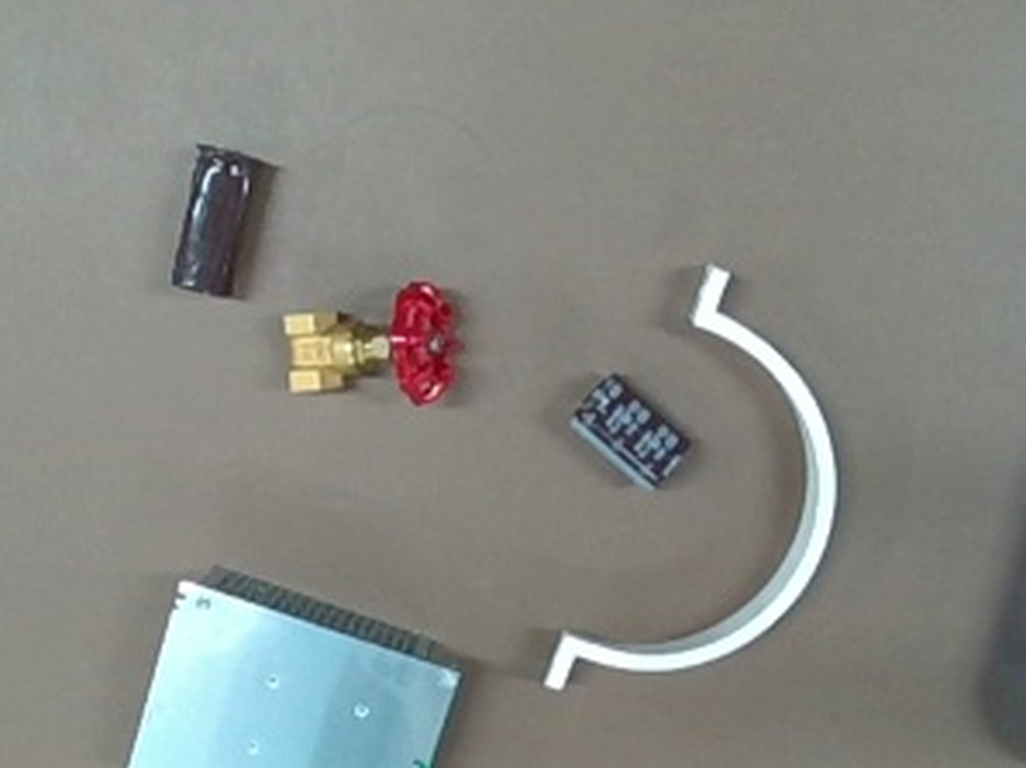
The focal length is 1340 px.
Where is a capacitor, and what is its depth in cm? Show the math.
Pixel: (222, 225)
Endpoints: (202, 294), (237, 154)
Apparent size = √((237 − 202)² + (294 − 154)²) = 144 px
True size ≈ 6.1 cm
Distance from the camera = focal length × true size ÷ apparent size = 1340 × 6.1 ÷ 144 = 56.8 cm
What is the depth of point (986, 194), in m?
0.57
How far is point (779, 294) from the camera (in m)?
0.58
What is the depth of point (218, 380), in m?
0.61
